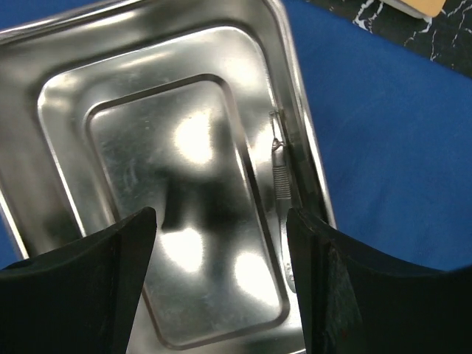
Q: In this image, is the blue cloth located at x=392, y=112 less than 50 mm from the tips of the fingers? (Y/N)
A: N
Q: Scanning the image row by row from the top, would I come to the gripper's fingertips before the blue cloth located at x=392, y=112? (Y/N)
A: N
